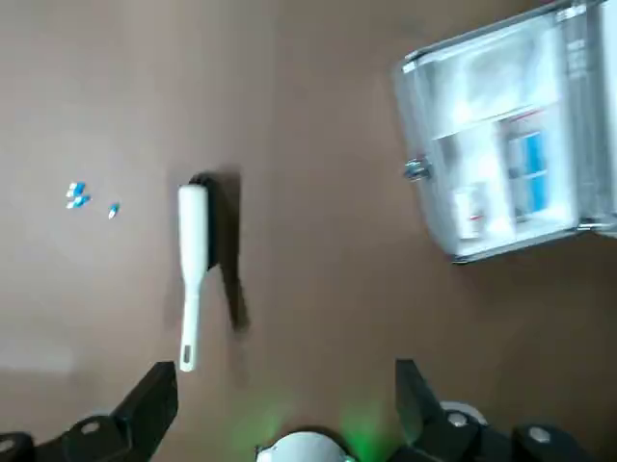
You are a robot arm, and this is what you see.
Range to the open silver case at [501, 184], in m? 0.443 m.
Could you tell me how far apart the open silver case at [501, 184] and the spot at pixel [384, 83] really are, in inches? 7.8 in.
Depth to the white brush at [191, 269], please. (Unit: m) 0.546 m.
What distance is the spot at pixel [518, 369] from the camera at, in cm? 61.9 cm.
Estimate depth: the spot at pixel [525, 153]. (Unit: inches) 17.0 in.
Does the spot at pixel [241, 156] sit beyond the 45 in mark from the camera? No.
